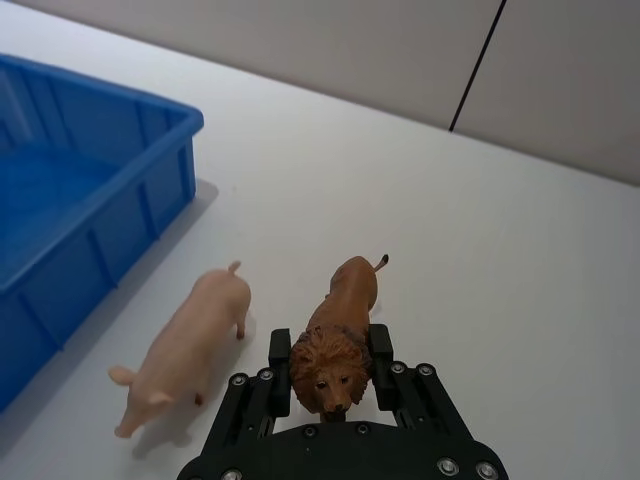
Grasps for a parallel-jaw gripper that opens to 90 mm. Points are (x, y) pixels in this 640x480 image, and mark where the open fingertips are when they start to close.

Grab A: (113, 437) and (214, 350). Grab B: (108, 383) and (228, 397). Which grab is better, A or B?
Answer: B

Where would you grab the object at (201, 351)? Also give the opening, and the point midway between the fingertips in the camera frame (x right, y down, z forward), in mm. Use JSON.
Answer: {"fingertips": [[141, 357], [227, 392]], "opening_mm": 49, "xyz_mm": [-69, 68, 200]}

